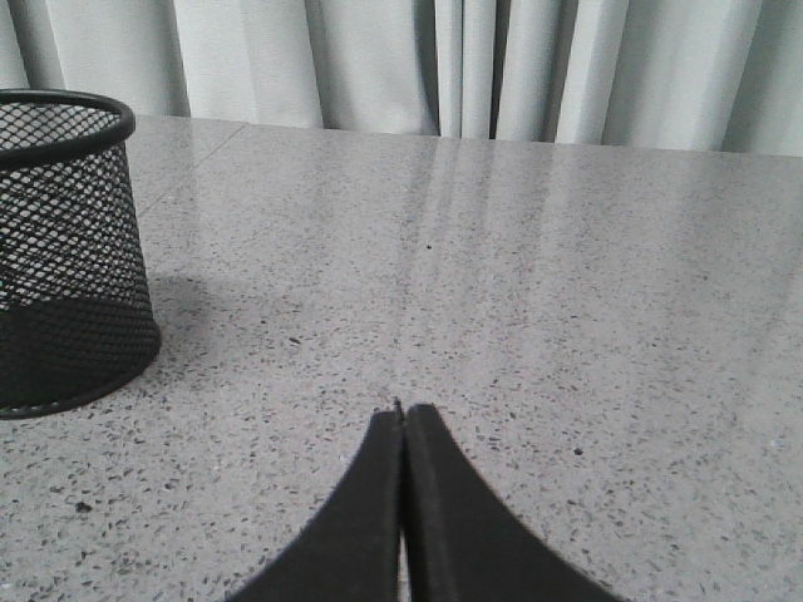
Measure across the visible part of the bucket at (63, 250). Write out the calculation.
Actual span ≈ 12.2 cm
Edge pixels: (80, 92), (80, 405)
Apparent span = 405 - 92 = 313 px
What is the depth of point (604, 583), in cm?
17.3
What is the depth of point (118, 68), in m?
0.593
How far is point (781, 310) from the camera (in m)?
0.316
